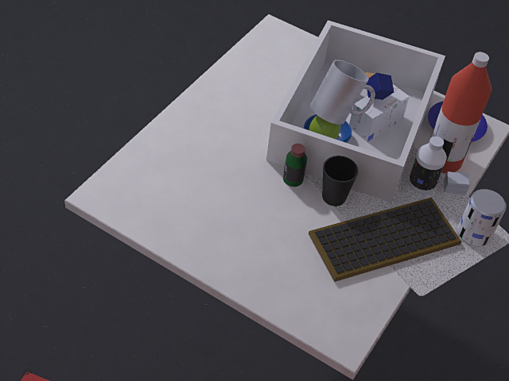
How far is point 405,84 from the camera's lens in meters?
2.065

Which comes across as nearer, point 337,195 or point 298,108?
point 337,195

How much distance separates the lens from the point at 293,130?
5.814ft

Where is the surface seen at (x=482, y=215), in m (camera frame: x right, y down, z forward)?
(0.467, 0.051, 1.678)

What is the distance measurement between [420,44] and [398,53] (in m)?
1.681

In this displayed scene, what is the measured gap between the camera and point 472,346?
2630 millimetres

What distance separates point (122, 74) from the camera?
334.2cm

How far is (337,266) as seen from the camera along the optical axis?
65.83 inches

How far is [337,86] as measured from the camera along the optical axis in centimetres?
177.5

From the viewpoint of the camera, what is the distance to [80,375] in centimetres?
246.1

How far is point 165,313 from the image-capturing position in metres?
2.623

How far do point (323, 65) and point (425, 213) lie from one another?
524 millimetres

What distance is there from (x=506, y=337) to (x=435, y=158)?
113.7cm

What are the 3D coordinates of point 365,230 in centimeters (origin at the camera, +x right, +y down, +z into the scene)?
(23.5, 8.5, 173.9)

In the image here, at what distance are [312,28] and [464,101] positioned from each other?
1.988 meters

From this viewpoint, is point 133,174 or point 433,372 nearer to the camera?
point 133,174

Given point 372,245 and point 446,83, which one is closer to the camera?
point 372,245
